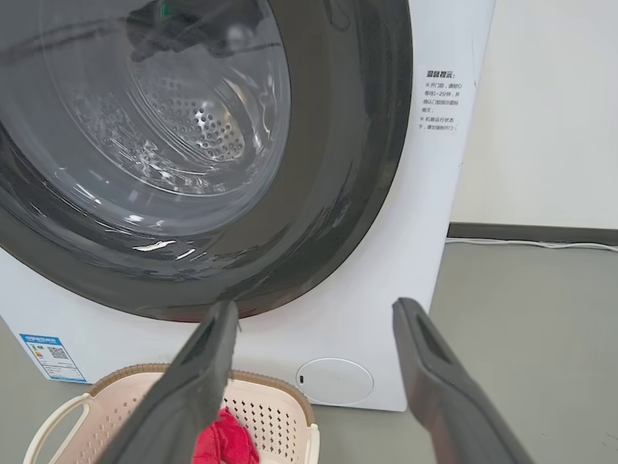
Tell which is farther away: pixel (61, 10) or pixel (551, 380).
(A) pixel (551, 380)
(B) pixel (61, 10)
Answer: A
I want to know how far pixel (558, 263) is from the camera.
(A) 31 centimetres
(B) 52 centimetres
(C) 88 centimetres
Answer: C
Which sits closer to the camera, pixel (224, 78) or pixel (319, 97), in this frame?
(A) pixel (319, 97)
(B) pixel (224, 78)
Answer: A
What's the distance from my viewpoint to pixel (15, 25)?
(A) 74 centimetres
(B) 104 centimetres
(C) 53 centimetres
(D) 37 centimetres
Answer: D
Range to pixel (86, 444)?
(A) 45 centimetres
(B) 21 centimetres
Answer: A
